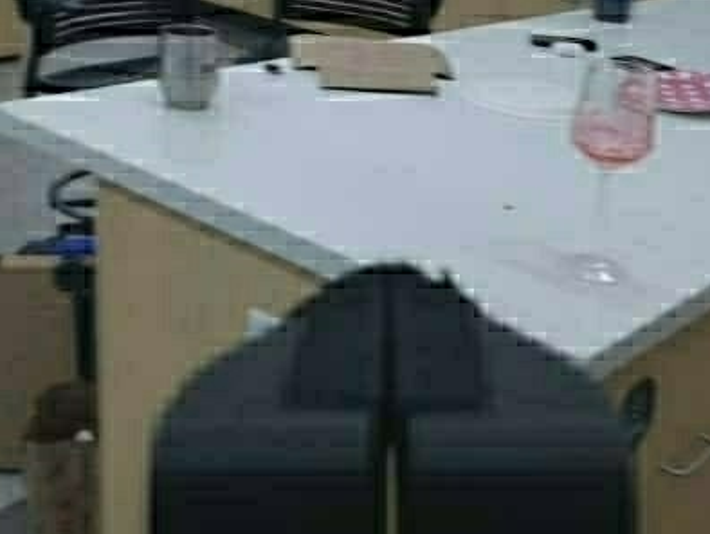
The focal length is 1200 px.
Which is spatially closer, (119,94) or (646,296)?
(646,296)

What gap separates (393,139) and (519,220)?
0.295m

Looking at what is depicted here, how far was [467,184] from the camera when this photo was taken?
1392 millimetres

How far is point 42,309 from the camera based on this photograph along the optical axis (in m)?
2.141

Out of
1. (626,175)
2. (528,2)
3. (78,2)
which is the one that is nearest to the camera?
(626,175)

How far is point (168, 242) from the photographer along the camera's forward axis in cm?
137.5

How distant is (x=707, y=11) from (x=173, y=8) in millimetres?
1220

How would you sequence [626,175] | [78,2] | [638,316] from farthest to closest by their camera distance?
[78,2]
[626,175]
[638,316]

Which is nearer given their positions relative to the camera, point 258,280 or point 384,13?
point 258,280

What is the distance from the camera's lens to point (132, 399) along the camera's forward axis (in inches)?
59.41

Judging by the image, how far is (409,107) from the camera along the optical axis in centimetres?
168.9

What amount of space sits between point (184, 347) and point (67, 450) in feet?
1.478

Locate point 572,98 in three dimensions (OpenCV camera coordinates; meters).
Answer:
(0.330, -0.257, 1.800)

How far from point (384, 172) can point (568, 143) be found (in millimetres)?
307

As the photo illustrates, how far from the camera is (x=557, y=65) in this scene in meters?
2.014

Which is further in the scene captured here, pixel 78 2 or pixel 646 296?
pixel 78 2

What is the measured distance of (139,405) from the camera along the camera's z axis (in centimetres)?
150.3

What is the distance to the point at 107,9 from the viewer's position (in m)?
2.636

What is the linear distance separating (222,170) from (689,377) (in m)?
0.569

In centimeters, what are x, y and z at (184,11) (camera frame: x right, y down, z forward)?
(-39.6, -59.4, 278.4)

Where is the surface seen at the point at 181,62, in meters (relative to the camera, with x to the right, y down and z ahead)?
(-0.224, -0.264, 1.544)

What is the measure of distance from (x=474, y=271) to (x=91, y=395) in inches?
36.61

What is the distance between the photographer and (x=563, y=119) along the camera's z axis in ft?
5.551
